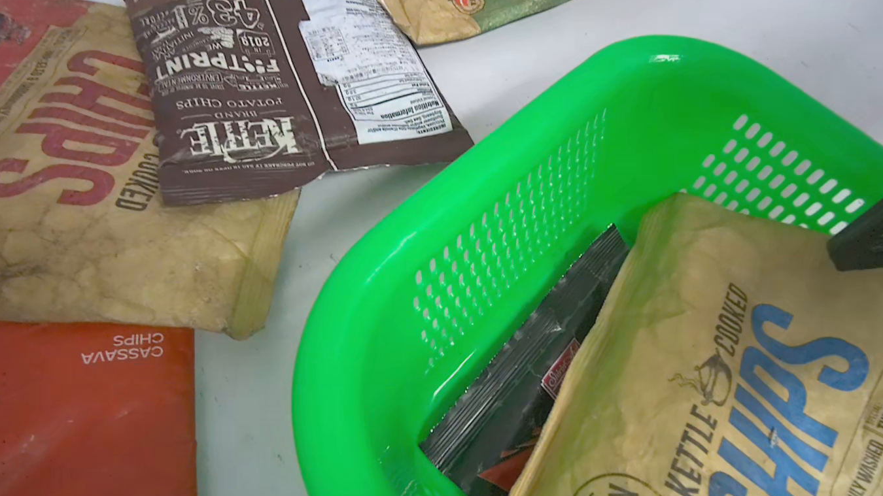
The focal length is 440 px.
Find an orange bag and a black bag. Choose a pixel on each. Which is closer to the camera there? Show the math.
Orange bag: pixel (2, 439), depth ≈ 17.1 cm
Black bag: pixel (534, 376), depth ≈ 22.6 cm
Compare the depths: 17.1 < 22.6
Answer: orange bag
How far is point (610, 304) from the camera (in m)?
0.221
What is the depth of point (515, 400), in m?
0.223
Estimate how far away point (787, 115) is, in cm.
20.5
